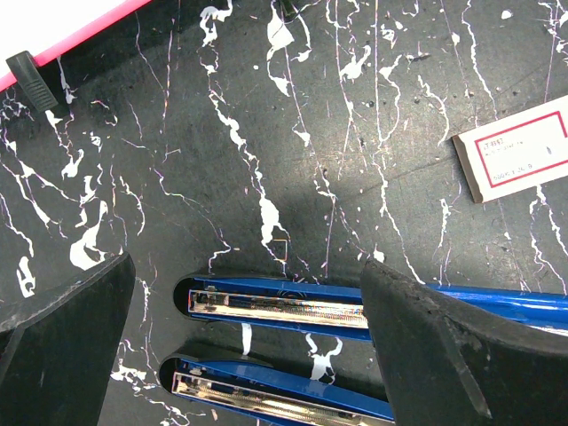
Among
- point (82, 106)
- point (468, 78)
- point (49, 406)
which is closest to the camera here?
point (49, 406)

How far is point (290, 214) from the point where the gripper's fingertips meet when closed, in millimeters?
89

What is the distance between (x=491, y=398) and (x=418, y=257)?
162 millimetres

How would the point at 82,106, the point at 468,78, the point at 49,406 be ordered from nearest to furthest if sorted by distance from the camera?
the point at 49,406 → the point at 468,78 → the point at 82,106

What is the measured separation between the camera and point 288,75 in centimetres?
22.8

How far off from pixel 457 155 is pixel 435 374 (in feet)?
0.524

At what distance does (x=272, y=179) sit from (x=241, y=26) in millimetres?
94

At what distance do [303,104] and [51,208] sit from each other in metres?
0.182

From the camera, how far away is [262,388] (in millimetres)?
217

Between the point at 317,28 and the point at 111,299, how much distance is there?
186mm

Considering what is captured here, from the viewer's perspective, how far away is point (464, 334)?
0.263ft

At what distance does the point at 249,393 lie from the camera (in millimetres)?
217

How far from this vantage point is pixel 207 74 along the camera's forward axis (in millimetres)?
232

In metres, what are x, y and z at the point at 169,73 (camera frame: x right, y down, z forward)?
(-0.072, -0.087, 0.235)

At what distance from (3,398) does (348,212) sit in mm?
189

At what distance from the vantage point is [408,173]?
22.5cm

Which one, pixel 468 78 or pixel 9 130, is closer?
pixel 468 78

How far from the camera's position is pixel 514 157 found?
208mm

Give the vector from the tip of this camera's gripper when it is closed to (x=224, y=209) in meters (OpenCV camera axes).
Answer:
(-0.022, -0.022, 0.088)

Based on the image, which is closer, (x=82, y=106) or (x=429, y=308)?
(x=429, y=308)

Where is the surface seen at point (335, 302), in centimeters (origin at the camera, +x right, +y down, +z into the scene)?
(2.7, 4.8, 20.8)

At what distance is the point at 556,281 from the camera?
221 millimetres

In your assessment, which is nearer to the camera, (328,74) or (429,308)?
(429,308)

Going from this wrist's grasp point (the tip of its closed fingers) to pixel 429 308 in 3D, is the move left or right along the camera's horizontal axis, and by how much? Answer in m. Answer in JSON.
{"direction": "right", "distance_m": 0.051}

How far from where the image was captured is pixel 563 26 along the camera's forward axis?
0.698ft

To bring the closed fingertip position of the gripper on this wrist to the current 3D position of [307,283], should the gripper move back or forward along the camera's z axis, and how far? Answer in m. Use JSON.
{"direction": "forward", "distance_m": 0.072}

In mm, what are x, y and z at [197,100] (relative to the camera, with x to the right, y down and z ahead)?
(-54, -69, 234)
